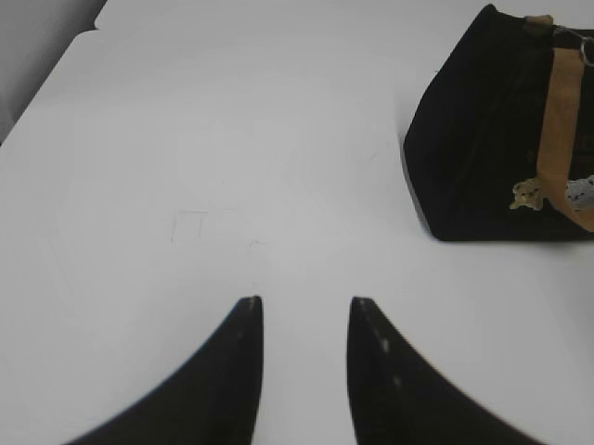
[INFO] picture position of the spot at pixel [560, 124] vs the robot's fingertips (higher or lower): higher
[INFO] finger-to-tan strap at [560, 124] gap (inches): 13.2
